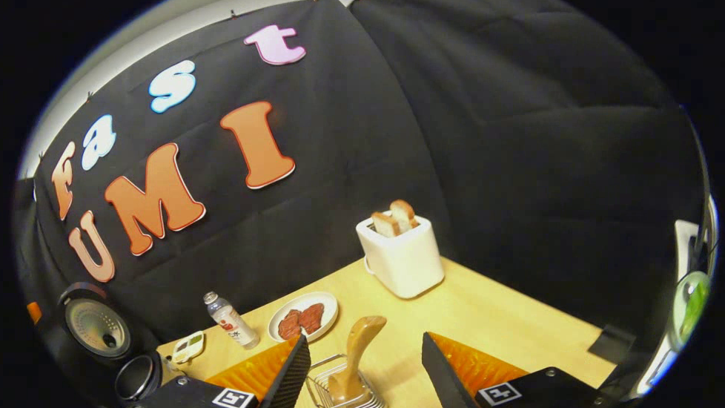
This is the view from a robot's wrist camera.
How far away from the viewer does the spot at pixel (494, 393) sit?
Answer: 5.1 centimeters
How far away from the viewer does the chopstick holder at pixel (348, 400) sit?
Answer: 18.7 centimeters
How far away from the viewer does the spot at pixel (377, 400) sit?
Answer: 19.4 centimeters
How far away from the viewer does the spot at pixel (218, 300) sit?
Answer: 43.4 centimeters
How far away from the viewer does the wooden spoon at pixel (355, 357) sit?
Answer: 20.3 centimeters
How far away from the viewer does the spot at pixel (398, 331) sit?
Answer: 36.6 centimeters
